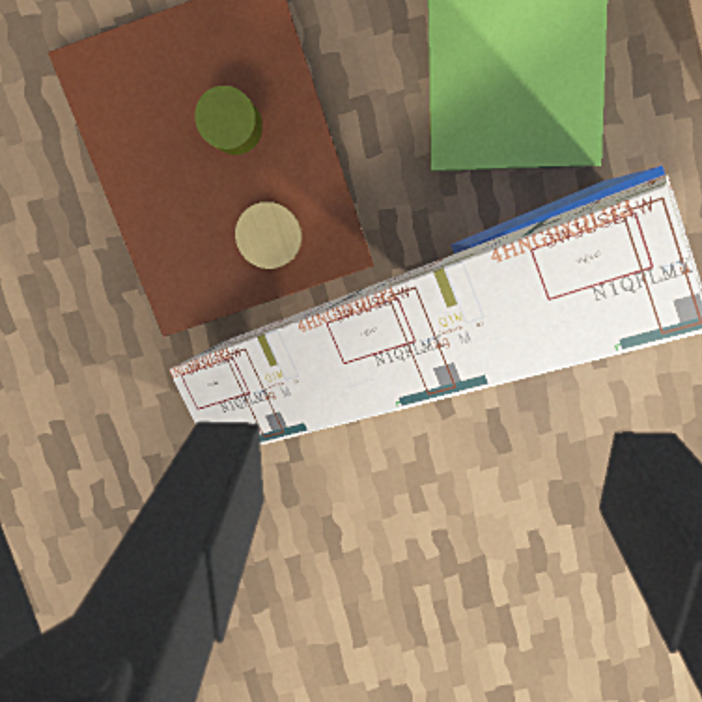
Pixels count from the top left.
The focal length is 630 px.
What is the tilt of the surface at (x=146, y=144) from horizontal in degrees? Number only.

0

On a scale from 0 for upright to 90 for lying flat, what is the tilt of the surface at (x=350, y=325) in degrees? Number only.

63

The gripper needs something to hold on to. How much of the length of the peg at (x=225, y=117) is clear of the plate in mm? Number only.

20

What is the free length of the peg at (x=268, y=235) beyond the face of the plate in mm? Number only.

8

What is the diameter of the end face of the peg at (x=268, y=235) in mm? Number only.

32

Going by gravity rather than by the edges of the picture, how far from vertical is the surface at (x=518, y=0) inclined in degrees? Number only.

90

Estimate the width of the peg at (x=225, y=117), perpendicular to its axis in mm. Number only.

28

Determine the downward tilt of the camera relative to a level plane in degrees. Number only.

80

